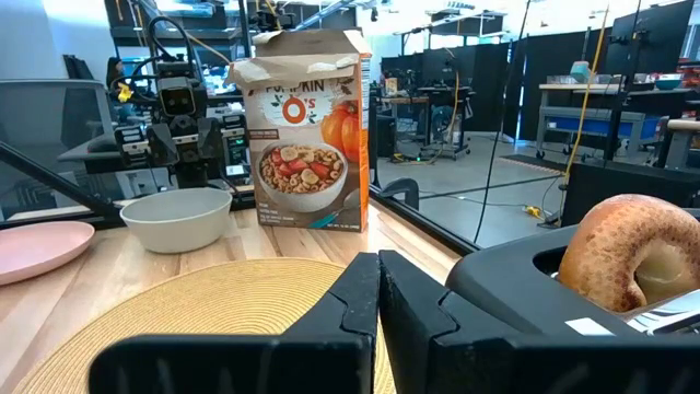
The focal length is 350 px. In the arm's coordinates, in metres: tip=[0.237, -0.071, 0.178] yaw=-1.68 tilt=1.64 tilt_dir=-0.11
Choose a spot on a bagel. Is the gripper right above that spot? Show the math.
Bagel: pixel (618, 257)
Spot straight below the gripper: below the picture
Gap right in the picture ≈ 0.118 m
Gap up in the picture ≈ 0.052 m
Picture right, in the arm's axes = (cos(yaw), sin(yaw)) = (cos(-1.68), sin(-1.68)) = (-0.109, -0.994)
Picture up, in the arm's axes = (-sin(yaw), cos(yaw)) = (0.994, -0.109)
Move = gap right × picture right + gap up × picture up = 0.118 × (-0.109, -0.994) + 0.052 × (0.994, -0.109) = (0.039, -0.123) m
Goal = tip + move = (0.237, -0.071) + (0.039, -0.123) = (0.276, -0.194) m
Distance to move = √(0.039² + (-0.123)²) = 0.129 m
Lined up (within 0.02 m)? 0.129 ≥ 0.02, so no
